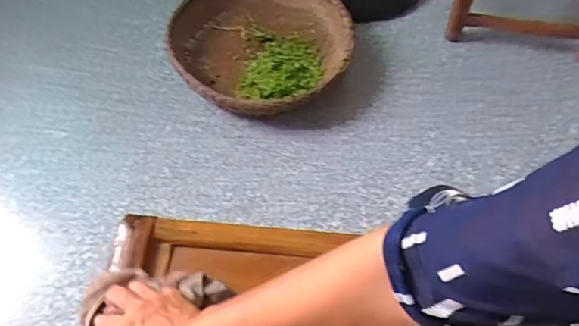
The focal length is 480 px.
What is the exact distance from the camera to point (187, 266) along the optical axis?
596 millimetres

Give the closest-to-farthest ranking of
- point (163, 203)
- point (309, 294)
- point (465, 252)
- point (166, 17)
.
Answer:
point (465, 252) < point (309, 294) < point (163, 203) < point (166, 17)

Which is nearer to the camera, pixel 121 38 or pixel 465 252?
pixel 465 252

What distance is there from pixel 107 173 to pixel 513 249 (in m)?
0.877

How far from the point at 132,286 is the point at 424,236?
1.078 feet

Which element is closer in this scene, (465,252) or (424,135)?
(465,252)

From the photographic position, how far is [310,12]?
1187mm

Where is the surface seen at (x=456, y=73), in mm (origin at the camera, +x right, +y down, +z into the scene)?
(376, -201, 1124)

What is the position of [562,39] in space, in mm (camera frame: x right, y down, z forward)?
(615, -278, 1136)

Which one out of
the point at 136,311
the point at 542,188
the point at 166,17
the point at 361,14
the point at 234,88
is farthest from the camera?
the point at 361,14

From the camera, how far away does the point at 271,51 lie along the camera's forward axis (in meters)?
1.154

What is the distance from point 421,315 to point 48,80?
1.052 m

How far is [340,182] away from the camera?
98.8cm

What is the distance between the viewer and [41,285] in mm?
861

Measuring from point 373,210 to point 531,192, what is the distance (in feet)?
2.268

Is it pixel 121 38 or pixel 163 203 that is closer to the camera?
pixel 163 203

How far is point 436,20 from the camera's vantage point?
3.969 ft

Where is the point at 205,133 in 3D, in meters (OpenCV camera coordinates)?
(-0.187, -0.064, 1.054)

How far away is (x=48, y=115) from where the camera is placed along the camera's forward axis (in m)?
1.049

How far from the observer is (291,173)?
0.996 meters

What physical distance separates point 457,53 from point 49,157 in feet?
3.096

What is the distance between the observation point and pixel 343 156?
102.0 centimetres

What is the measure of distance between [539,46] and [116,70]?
3.247 feet
